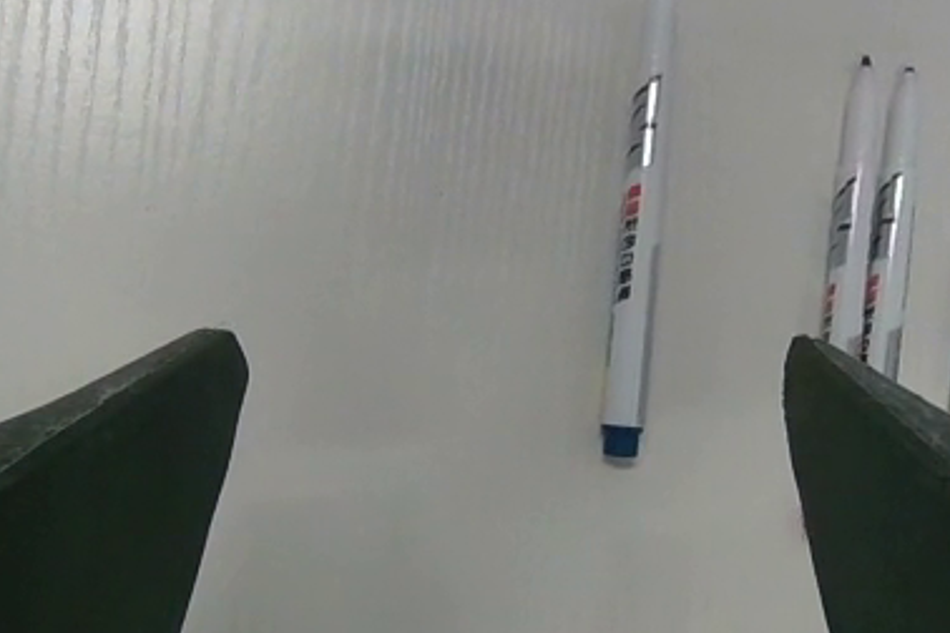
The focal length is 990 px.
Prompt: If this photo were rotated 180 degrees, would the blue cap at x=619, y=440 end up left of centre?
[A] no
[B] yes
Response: B

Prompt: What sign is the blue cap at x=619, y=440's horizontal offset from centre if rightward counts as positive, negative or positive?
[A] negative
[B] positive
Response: B

